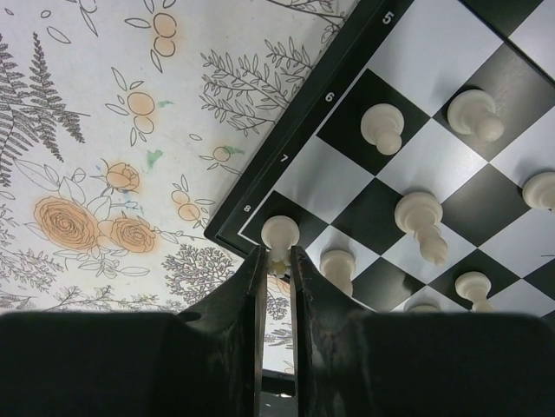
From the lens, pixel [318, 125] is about five inches away.
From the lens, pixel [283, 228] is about six inches away.
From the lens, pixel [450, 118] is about five inches away.
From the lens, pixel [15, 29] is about six inches away.
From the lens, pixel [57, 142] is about seven inches away.
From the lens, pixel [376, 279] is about seven inches away.
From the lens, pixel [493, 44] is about four inches away.
